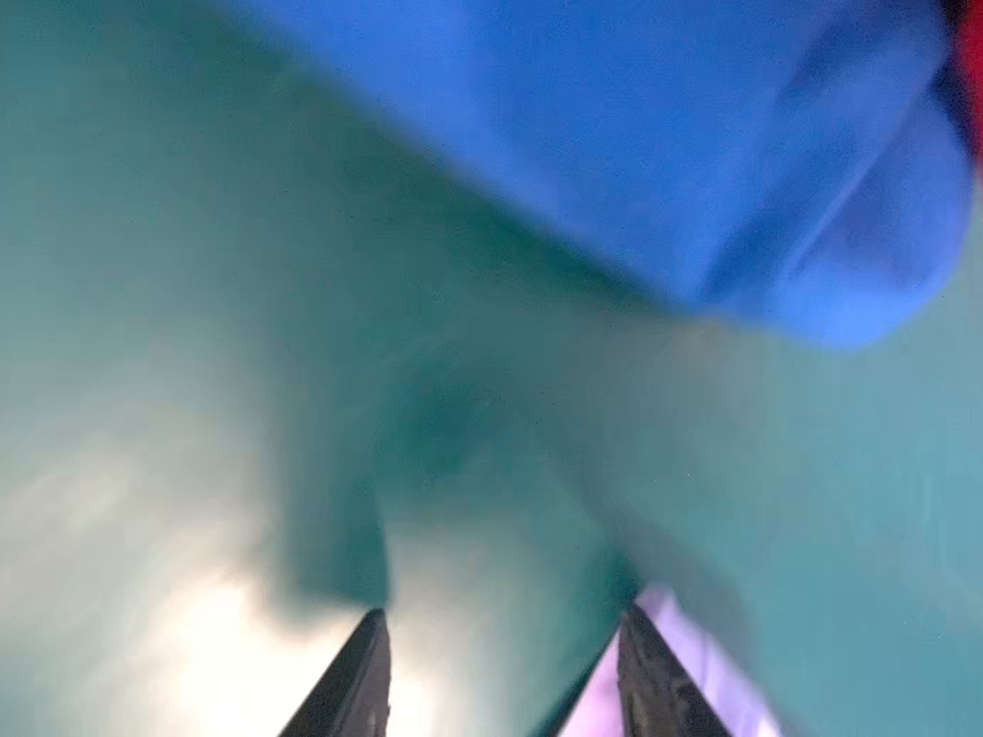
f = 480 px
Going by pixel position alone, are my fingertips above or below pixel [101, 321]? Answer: Below
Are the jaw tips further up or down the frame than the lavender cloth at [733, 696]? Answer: Up
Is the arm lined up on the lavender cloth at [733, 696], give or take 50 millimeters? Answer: No
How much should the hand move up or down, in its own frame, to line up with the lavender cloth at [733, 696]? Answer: 51 millimeters down
